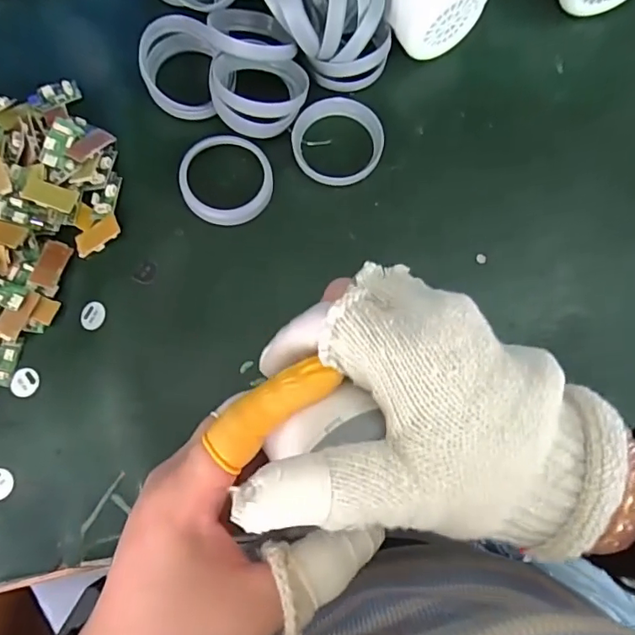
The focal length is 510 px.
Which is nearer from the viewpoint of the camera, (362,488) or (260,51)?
(362,488)

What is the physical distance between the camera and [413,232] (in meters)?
0.337

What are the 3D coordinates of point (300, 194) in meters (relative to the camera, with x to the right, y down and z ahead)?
(-0.011, -0.080, 0.335)

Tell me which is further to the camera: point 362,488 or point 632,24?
point 632,24

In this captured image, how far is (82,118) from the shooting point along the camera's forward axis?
347 mm

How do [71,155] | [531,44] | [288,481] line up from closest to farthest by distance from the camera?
[288,481] → [71,155] → [531,44]

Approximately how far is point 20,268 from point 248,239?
0.450ft

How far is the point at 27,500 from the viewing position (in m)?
0.288

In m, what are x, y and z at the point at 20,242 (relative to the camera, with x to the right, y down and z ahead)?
(-0.175, -0.045, 0.304)

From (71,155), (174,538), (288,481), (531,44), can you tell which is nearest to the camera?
(288,481)

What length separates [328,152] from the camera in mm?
345

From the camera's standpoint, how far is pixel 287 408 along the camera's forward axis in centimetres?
19.4

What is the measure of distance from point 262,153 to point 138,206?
8.6cm

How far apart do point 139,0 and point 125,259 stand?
202 mm

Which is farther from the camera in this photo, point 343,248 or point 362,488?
point 343,248

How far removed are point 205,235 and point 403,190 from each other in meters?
0.133

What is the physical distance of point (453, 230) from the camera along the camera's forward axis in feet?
1.117

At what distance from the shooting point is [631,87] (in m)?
0.364

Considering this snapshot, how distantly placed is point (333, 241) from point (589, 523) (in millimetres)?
212

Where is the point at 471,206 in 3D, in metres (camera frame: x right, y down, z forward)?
(0.103, -0.074, 0.343)

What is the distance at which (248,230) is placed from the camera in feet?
1.081

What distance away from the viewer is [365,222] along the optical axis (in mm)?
332

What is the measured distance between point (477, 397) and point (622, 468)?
56 mm
